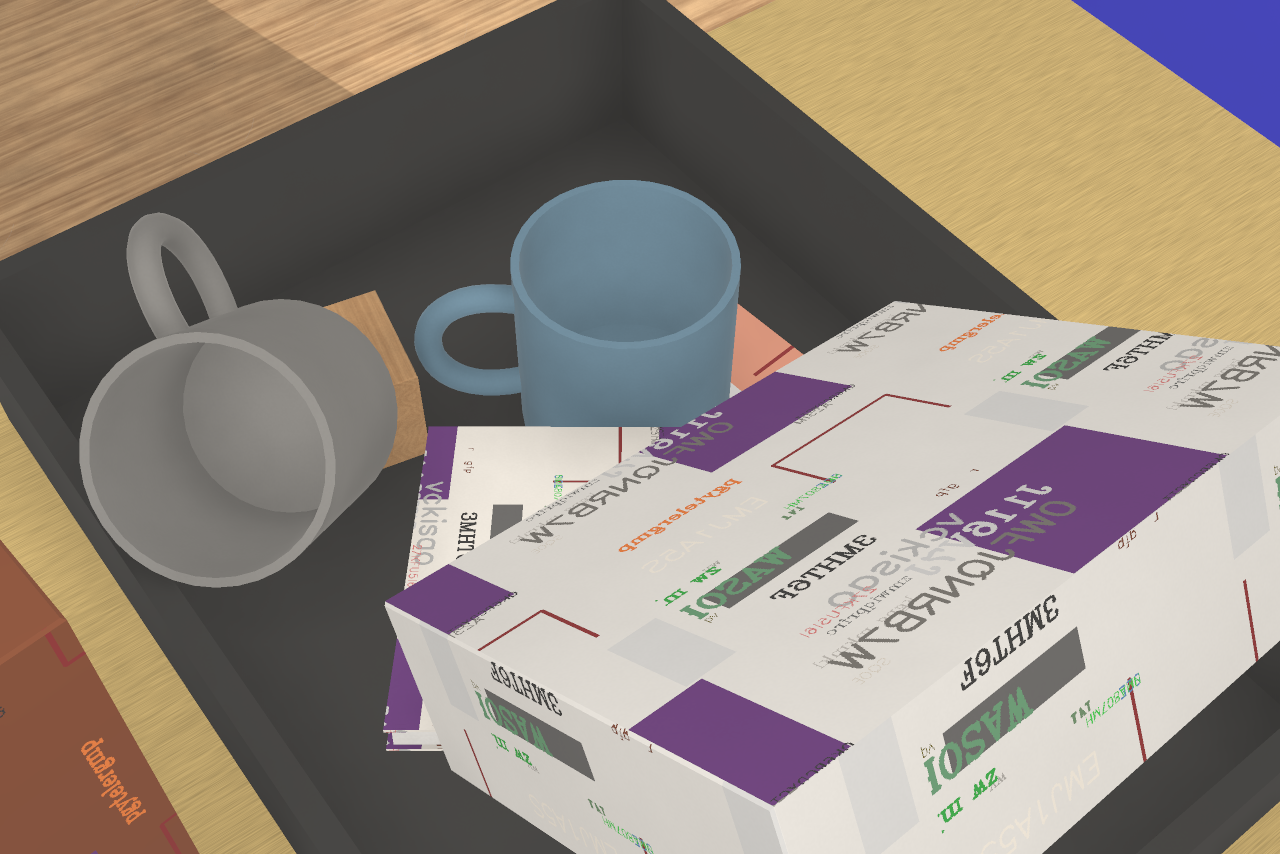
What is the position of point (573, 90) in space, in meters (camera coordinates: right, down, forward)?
(-0.029, -0.145, 0.668)

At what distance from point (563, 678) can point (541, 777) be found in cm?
4.0

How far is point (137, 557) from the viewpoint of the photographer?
46.6 centimetres

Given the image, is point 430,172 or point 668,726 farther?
point 430,172

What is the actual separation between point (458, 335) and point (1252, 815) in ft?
1.108

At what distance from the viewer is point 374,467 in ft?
1.695

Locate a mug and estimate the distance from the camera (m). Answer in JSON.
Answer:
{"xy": [230, 424], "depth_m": 0.538}

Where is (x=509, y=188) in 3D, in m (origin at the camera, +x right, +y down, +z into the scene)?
(-0.057, -0.104, 0.674)

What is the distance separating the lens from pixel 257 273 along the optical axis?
0.620m

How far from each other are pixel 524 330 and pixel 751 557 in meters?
0.184

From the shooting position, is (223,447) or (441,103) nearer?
(223,447)

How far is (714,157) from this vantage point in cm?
65.3

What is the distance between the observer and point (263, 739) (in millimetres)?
438

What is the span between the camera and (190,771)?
0.512m

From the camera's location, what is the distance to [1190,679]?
364mm

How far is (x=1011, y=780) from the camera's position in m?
0.330

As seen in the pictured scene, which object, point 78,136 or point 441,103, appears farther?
point 78,136

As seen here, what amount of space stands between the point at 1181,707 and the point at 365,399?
265mm
